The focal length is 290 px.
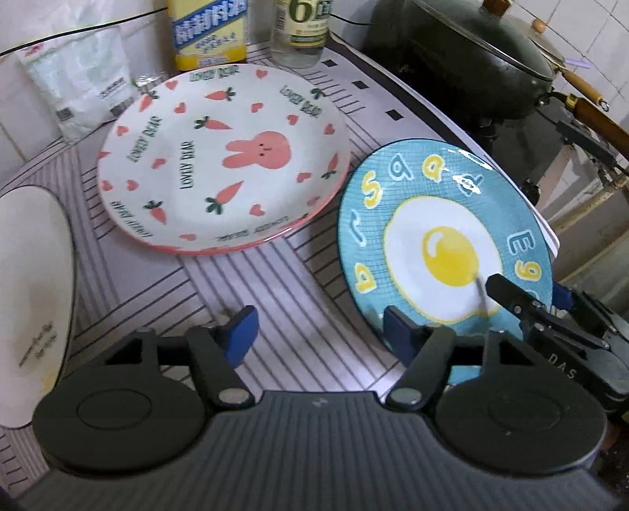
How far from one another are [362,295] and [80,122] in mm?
286

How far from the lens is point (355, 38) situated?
1.327 ft

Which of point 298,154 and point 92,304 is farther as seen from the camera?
point 298,154

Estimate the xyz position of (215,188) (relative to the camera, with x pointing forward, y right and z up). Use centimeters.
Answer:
(21.2, -7.7, 4.3)

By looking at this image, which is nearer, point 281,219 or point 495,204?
point 281,219

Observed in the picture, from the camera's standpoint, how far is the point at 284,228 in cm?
17.8

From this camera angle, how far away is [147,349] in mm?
75

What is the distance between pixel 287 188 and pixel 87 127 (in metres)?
0.21

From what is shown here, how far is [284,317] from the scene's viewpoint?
0.18 metres

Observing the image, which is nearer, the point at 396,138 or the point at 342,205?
the point at 342,205

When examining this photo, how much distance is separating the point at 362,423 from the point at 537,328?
135mm

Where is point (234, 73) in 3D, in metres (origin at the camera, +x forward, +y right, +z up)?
(0.239, -0.078, 0.164)

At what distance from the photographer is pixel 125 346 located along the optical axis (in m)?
0.08

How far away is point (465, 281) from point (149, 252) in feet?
0.78

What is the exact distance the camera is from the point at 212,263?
0.629ft

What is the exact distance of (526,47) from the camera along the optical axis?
267mm

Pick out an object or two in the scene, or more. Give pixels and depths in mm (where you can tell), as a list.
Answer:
- pink-rimmed rabbit plate (220,157): 224 mm
- big white plate (31,283)
- white packet (78,74)

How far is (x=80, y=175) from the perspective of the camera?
7.86 inches
